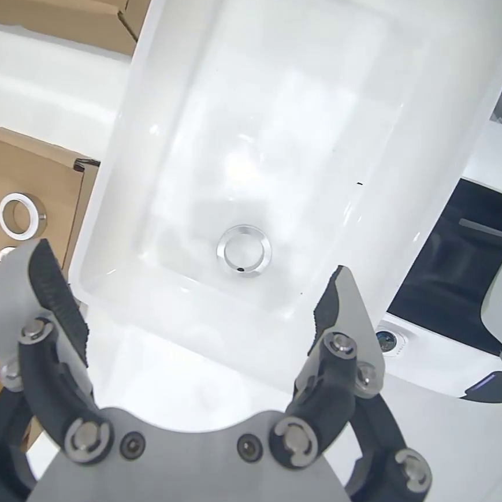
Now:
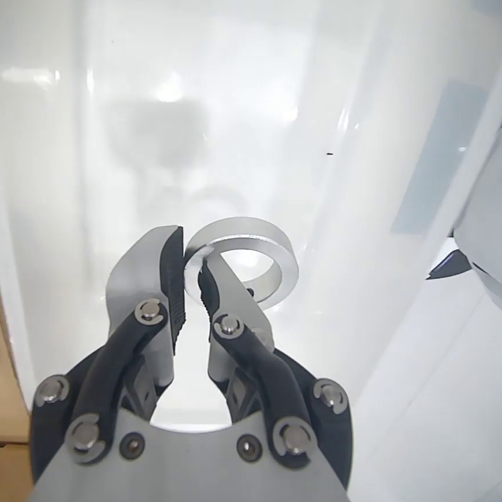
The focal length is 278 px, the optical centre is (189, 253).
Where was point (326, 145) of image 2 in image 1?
[356, 176]
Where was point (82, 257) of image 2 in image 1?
[141, 216]
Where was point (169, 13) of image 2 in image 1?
[258, 63]
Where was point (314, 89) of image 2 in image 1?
[352, 133]
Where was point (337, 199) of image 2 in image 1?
[358, 225]
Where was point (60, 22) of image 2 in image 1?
[188, 55]
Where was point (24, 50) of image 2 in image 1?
[159, 65]
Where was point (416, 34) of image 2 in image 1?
[440, 110]
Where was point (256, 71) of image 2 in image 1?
[309, 111]
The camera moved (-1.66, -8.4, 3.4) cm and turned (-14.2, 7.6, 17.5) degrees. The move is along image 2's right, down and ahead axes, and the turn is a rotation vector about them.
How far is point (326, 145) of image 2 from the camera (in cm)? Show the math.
Match in image 1: (356, 176)
Lens distortion: small
Without the rotation = (356, 176) rotated by (14.2, -7.6, -17.5) degrees = (284, 57)
Disparity in y = 57 − 145 = -88 px
Pixels from centre = 57 − 253 = -196 px
Depth = (focal length × move down − pixels from centre × move ahead) / disparity = (278 × (-8.4) − (-196) × 3.4) / (-88) = (-2335.2 − (-666.4)) / (-88) = -1668.8 / (-88) = 19.0 cm
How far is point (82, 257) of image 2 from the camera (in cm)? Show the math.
Match in image 1: (141, 216)
Lens distortion: small
Without the rotation = (141, 216) rotated by (14.2, -7.6, -17.5) degrees = (77, 165)
Disparity in y = 165 − 257 = -92 px
Pixels from centre = 165 − 253 = -88 px
Depth = (focal length × move down − pixels from centre × move ahead) / disparity = (278 × (-8.4) − (-88) × 3.4) / (-92) = (-2335.2 − (-299.2)) / (-92) = -2036 / (-92) = 22.1 cm
